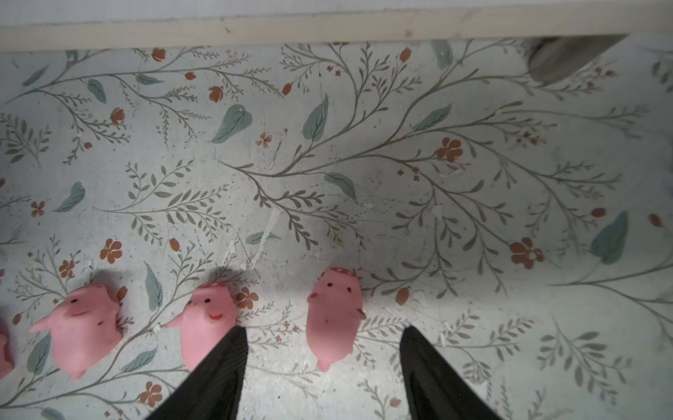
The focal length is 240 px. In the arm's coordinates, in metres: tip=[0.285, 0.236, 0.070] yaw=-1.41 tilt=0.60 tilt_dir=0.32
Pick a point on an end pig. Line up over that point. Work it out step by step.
End pig: at (335, 316)
Spot straight below the gripper: (328, 311)
Offset right in the image: about 0.004 m
Offset up in the image: about -0.003 m
Image right, in the arm's axes = (cos(yaw), sin(yaw)) = (cos(-1.41), sin(-1.41)) = (0.160, -0.987)
Image up, in the arm's axes = (-sin(yaw), cos(yaw)) = (0.987, 0.160)
Move = offset right * image right + offset up * image up = 0.004 * (0.160, -0.987) + (-0.003) * (0.987, 0.160) = (-0.002, -0.004) m
Target = tip + move = (0.285, 0.236) + (-0.002, -0.004) = (0.283, 0.232) m
Length of the move = sqrt((-0.002)^2 + (-0.004)^2) = 0.004 m
Lined up before moving (within 0.02 m)? 0.004 < 0.02, so yes
